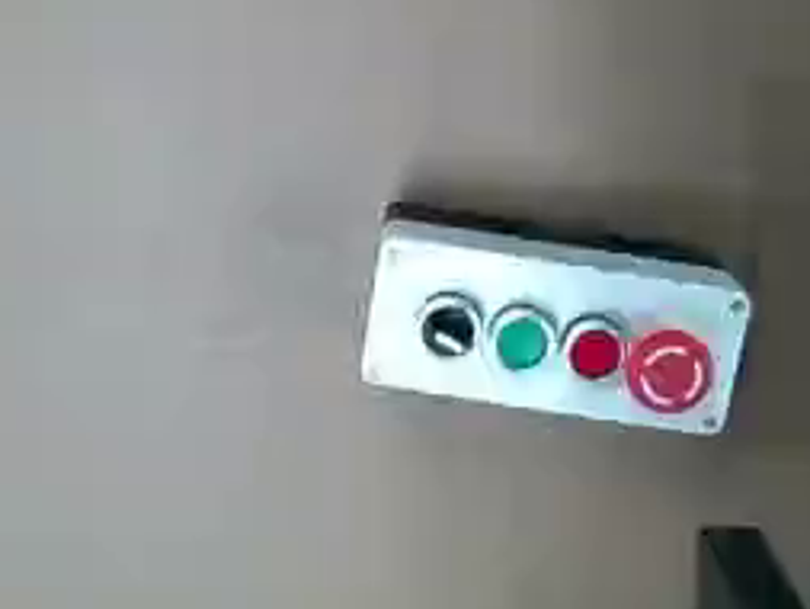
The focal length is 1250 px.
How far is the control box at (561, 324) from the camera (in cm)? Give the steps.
Real size ≈ 17.0 cm
Edges: (374, 295), (741, 352)
Size in pixels = √((741 − 374)² + (352 − 295)²) = 371 px
Depth = focal length × real size / size in pixels = 1250 × 17.0 / 371 = 57.3 cm
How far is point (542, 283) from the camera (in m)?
0.564
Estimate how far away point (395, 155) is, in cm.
62.0
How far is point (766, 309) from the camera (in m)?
0.634
